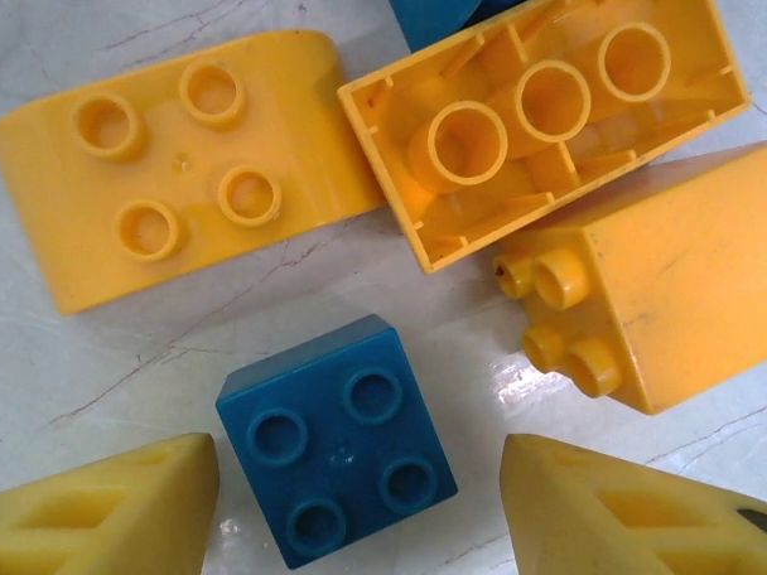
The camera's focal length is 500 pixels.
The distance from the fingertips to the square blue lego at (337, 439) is 0.5 inches.
